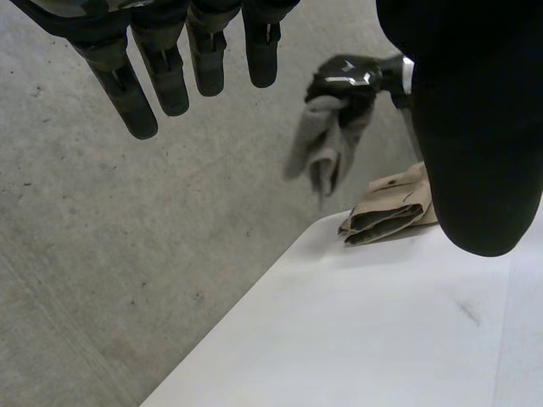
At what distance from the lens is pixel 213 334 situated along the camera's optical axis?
0.684 metres

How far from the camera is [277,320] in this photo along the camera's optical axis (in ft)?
1.918

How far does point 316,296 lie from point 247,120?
54.7 cm

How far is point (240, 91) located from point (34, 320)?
2.352 feet

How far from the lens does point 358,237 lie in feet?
2.225

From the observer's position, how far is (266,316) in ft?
2.038

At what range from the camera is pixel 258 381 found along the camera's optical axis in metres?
0.458

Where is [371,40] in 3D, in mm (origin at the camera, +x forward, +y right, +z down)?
(1590, 475, -800)

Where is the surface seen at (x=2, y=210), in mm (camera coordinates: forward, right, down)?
(528, -431, 7)

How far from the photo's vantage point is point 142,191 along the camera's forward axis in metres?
0.685

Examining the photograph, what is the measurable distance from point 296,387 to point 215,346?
262 mm

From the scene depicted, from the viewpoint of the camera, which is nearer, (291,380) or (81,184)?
(291,380)

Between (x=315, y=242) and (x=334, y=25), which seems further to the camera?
(x=334, y=25)

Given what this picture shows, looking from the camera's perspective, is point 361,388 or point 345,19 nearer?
point 361,388

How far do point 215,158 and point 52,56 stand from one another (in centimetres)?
38.0

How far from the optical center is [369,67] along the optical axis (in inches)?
20.88

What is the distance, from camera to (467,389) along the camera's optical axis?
291 mm
